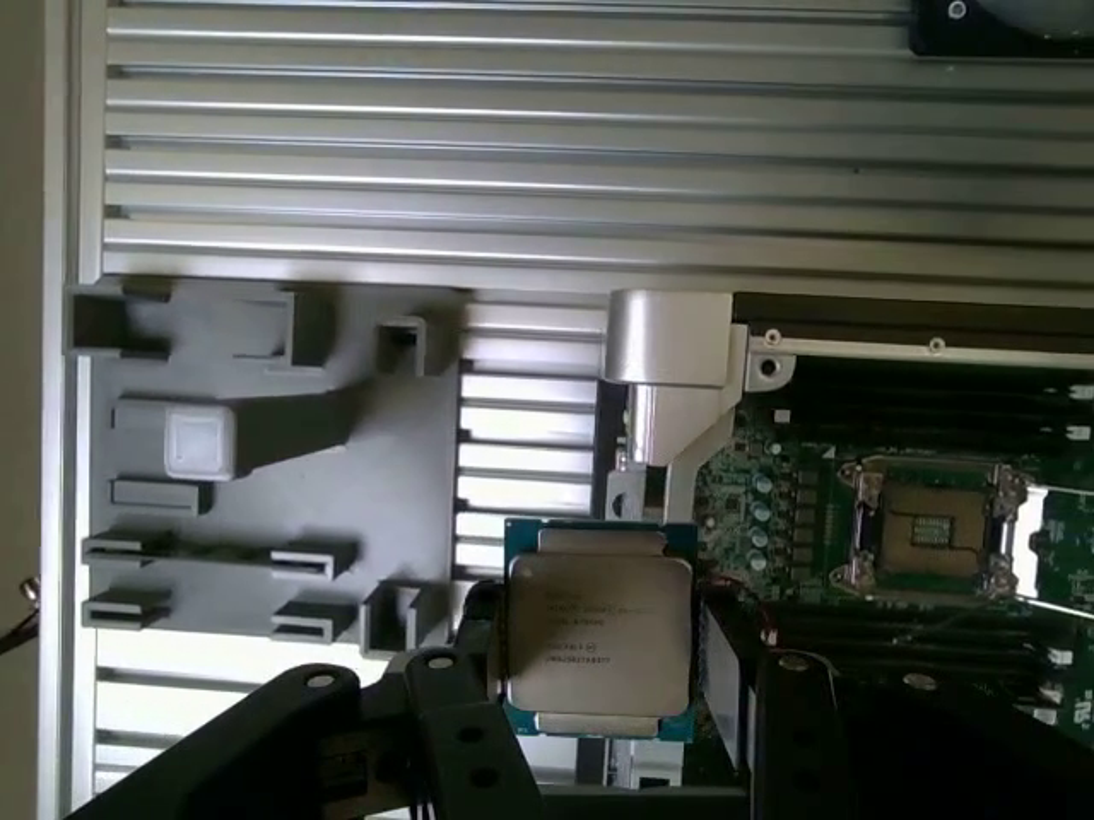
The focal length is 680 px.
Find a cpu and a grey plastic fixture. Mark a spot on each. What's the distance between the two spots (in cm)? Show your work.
Cpu: at (597, 629), depth ≈ 14.6 cm
Grey plastic fixture: at (238, 460), depth ≈ 24.5 cm
Difference across the image ≈ 12.7 cm
Depth difference = 24.5 - 14.6 = 9.9 cm
Distance = √(difference across the image² + depth difference²) = √(12.7² + 9.9²) = 16.1 cm
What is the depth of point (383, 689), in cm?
11.0
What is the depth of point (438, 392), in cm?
37.5
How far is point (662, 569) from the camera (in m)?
0.147
